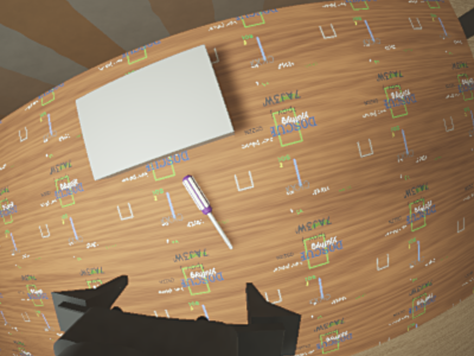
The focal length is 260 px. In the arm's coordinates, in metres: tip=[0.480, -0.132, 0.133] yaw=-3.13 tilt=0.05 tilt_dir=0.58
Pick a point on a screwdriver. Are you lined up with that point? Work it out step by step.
Screwdriver: pixel (203, 204)
Spot straight below the gripper: (220, 209)
Gap right in the image ≈ -0.022 m
Gap up in the image ≈ 0.009 m
Image right, in the arm's axes = (cos(yaw), sin(yaw)) = (cos(-3.13), sin(-3.13)) = (-1.000, -0.012)
Image up, in the arm's axes = (-sin(yaw), cos(yaw)) = (0.012, -1.000)
Move = gap right × image right + gap up × image up = -0.022 × (-1.000, -0.012) + 0.009 × (0.012, -1.000) = (0.022, -0.009) m
Goal = tip + move = (0.480, -0.132) + (0.022, -0.009) = (0.502, -0.141) m
Distance to move = √(0.022² + (-0.009)²) = 0.024 m
Lined up (within 0.02 m)? 0.024 ≥ 0.02, so no
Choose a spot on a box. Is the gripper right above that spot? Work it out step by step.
Box: pixel (153, 114)
Spot straight below the gripper: (220, 209)
Gap right in the image ≈ -0.083 m
Gap up in the image ≈ 0.128 m
Image right, in the arm's axes = (cos(yaw), sin(yaw)) = (cos(-3.13), sin(-3.13)) = (-1.000, -0.012)
Image up, in the arm's axes = (-sin(yaw), cos(yaw)) = (0.012, -1.000)
Move = gap right × image right + gap up × image up = -0.083 × (-1.000, -0.012) + 0.128 × (0.012, -1.000) = (0.085, -0.127) m
Goal = tip + move = (0.480, -0.132) + (0.085, -0.127) = (0.565, -0.259) m
Distance to move = √(0.085² + (-0.127)²) = 0.153 m
Lined up (within 0.02 m)? 0.153 ≥ 0.02, so no
